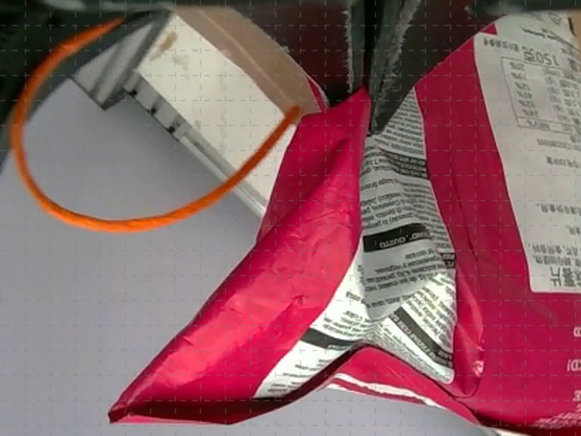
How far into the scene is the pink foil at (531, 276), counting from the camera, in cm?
14.4 cm

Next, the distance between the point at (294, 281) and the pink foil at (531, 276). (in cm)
7.1 cm

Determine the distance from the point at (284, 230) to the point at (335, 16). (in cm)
4.8 cm

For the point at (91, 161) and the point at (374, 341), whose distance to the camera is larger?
the point at (91, 161)

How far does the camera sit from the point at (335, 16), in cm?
7.4 cm

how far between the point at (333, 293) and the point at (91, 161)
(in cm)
55.6 cm

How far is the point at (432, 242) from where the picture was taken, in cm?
13.0 cm

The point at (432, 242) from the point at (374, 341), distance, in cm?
2.7 cm

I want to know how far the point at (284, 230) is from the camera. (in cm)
11.2 cm

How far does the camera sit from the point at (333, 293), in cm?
11.6 cm

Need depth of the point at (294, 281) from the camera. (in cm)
11.4 cm

